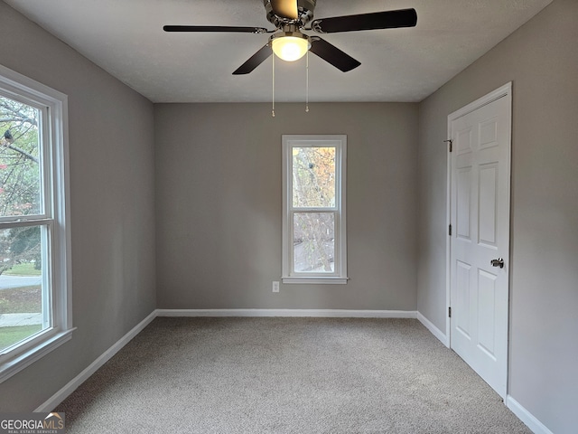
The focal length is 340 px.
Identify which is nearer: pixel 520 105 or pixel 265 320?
pixel 520 105

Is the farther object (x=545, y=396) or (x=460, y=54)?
(x=460, y=54)

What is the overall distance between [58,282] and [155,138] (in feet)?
6.77

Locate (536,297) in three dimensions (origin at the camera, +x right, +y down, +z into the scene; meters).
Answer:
(1.46, 0.48, 2.01)

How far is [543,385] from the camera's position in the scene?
1957 millimetres

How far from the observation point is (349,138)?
385 centimetres

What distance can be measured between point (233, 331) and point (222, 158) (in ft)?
6.21

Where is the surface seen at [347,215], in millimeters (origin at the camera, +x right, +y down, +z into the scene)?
(664, -15, 3879)

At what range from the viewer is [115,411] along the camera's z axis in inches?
85.7

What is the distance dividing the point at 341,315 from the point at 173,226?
220cm

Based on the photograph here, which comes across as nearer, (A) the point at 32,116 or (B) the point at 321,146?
(A) the point at 32,116

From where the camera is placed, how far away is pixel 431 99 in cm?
349

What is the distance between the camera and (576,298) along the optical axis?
1.73 m

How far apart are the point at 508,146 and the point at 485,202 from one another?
1.54 ft

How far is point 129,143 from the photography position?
3.29 metres

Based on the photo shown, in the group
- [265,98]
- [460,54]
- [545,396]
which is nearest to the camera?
[545,396]

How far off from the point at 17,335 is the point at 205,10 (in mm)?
2213

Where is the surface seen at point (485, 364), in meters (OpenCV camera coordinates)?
(1.47, 1.11, 2.55)

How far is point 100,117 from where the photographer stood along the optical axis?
9.14ft

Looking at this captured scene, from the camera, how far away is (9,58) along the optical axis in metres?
1.88

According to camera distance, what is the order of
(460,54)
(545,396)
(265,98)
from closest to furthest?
(545,396) → (460,54) → (265,98)

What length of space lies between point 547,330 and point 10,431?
3.03m

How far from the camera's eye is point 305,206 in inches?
155
